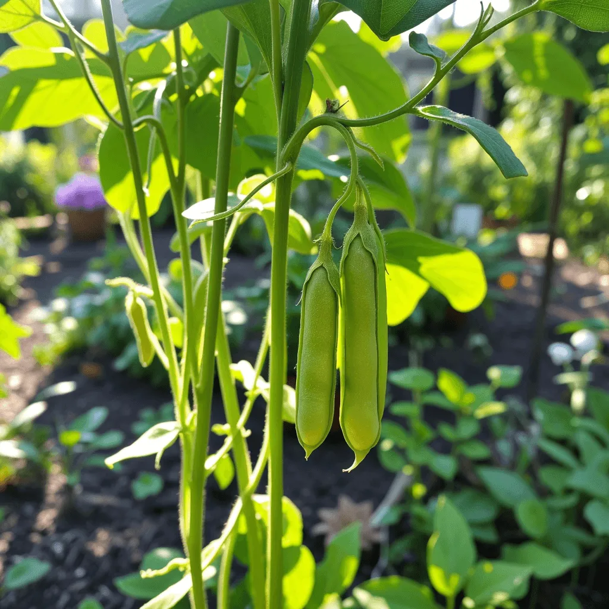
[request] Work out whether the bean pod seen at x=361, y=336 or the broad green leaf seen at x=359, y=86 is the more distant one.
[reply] the broad green leaf
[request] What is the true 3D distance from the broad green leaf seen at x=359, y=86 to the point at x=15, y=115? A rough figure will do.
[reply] 15 cm
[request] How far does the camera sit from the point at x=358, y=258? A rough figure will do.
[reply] 28 cm
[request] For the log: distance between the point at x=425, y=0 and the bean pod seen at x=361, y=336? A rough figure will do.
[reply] 12 cm
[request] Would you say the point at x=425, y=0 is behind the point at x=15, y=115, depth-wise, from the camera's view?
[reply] no
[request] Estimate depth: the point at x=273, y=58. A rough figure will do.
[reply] 29 cm
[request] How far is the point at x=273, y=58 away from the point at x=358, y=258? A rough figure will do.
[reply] 8 cm
